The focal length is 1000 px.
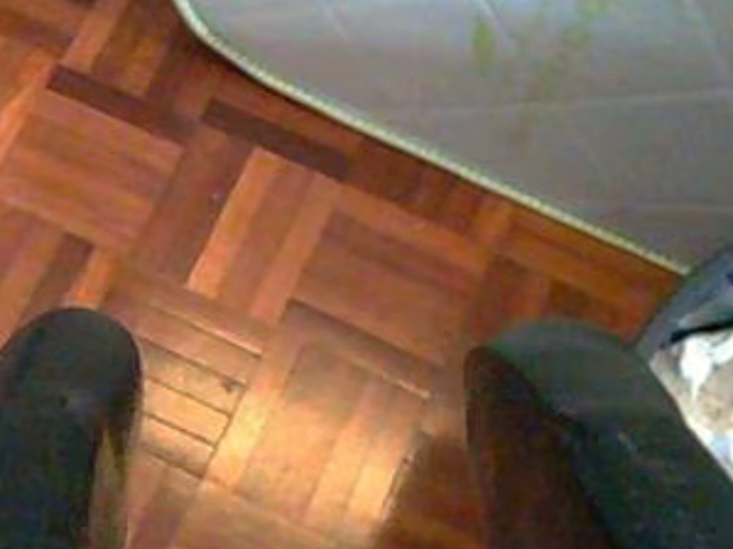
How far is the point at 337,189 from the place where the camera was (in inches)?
30.36

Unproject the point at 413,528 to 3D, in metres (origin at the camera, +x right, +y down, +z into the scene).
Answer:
(0.031, 0.178, 0.705)

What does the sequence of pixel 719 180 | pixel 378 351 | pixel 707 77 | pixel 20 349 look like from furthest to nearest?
pixel 378 351 > pixel 719 180 > pixel 707 77 > pixel 20 349

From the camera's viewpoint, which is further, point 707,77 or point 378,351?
point 378,351

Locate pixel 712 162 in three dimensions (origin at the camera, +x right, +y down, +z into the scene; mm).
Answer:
(206, -67, 637)

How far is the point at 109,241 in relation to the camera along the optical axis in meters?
0.739

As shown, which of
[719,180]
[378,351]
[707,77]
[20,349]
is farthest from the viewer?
[378,351]

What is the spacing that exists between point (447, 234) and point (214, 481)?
25.4cm

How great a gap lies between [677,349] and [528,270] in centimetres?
17.7

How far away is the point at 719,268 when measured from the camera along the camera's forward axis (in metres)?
0.476

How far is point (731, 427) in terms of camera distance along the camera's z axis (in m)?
0.608

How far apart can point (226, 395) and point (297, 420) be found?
0.054 metres

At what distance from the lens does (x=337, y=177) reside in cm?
77.4

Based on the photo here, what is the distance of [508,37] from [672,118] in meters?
0.106

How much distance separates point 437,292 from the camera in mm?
756

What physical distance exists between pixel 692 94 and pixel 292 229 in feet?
0.982

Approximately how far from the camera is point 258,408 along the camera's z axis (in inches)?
28.20

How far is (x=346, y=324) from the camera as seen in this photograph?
0.741 meters

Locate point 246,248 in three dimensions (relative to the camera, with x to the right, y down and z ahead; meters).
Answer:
(-0.091, -0.019, 0.749)

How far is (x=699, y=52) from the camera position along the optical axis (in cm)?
55.1

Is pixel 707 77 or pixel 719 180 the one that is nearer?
pixel 707 77

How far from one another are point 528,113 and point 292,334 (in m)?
0.225

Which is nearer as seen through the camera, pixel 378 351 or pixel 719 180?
pixel 719 180
